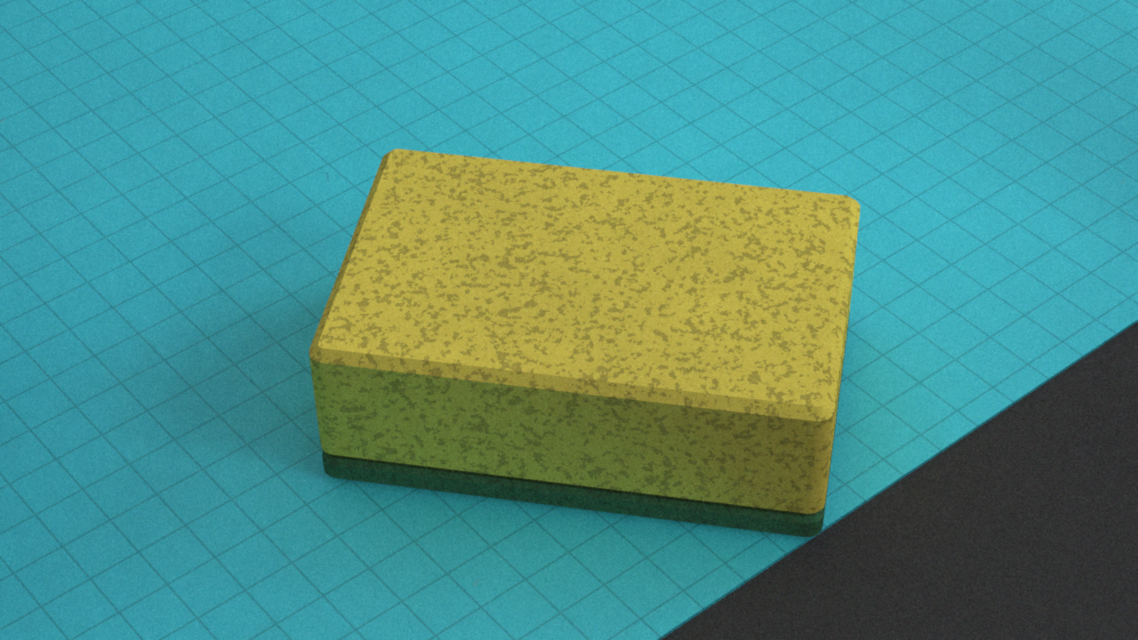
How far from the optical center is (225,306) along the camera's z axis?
49.3 cm

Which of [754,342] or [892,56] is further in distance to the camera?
[892,56]

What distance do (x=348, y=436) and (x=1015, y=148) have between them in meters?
0.187

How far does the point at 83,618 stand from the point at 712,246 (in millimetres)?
146

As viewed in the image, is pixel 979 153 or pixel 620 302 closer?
pixel 620 302

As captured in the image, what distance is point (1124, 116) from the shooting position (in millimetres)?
539

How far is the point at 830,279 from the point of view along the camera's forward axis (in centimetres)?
44.3

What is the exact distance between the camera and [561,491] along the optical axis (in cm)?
44.3

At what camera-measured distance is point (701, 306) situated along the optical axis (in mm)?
438

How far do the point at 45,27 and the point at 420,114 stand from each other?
0.349ft

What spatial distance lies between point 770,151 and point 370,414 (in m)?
0.141

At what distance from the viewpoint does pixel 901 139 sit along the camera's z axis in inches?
21.00

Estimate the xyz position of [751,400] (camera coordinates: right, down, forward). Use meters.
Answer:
(0.035, 0.015, 0.418)

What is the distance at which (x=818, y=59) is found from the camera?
0.558 meters

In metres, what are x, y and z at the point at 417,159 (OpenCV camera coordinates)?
(-0.033, -0.034, 0.472)

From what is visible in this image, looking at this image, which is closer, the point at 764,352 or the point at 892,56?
the point at 764,352

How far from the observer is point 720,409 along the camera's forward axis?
1.375 feet
